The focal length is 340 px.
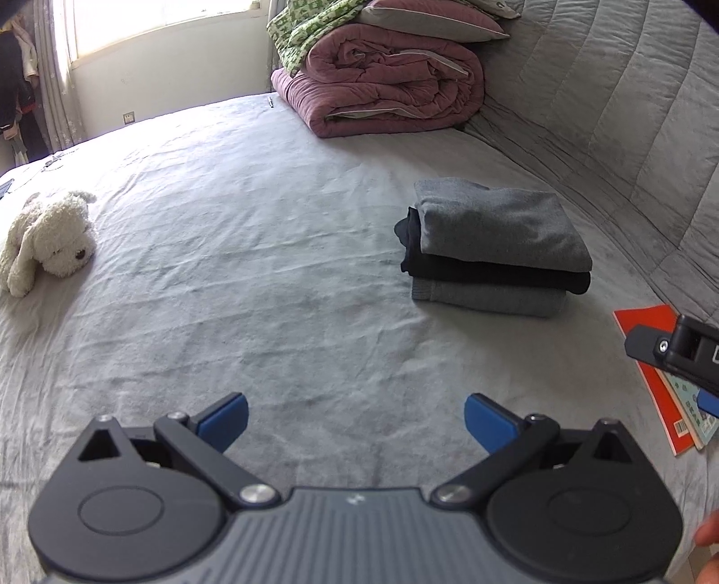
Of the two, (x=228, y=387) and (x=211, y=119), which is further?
(x=211, y=119)

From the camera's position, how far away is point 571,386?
12.24 inches

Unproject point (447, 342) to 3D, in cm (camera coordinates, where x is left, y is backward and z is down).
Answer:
(-9.9, -35.1, 2.7)

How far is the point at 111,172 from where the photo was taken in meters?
0.66

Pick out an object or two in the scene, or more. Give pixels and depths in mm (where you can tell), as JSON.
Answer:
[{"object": "grey bed sheet", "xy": [270, 269], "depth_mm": 414}, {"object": "white plush dog", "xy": [50, 238]}]

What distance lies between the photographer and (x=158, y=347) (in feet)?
1.08

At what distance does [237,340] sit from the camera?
1.118ft

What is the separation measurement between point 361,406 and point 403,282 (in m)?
0.17

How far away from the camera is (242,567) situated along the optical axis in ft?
0.13

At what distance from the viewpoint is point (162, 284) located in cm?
39.4

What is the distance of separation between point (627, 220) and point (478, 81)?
22.61 inches

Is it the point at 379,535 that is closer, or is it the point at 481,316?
the point at 379,535

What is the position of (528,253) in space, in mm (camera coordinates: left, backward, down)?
(-186, -322, -68)

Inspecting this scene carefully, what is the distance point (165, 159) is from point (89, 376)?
62.7cm

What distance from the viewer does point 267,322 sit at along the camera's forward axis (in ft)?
1.18

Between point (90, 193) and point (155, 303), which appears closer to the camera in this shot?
point (155, 303)

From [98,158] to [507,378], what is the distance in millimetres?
1215

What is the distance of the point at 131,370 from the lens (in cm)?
30.5
